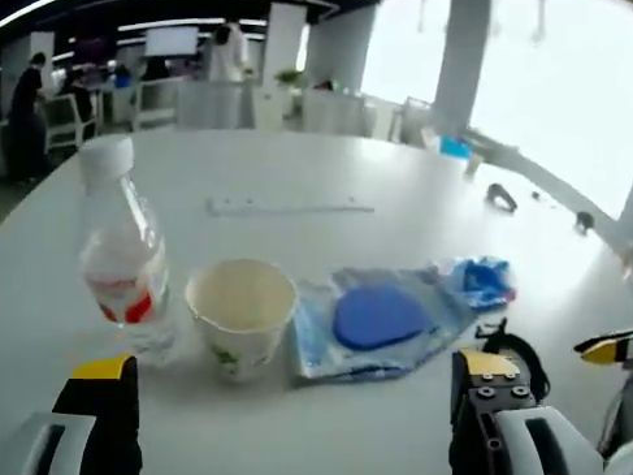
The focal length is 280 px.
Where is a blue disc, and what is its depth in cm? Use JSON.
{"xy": [377, 316], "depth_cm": 25.9}
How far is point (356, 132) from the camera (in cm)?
153.0
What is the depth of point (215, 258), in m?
0.326
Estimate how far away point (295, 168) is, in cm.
62.2
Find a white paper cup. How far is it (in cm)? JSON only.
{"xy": [241, 298], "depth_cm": 20.9}
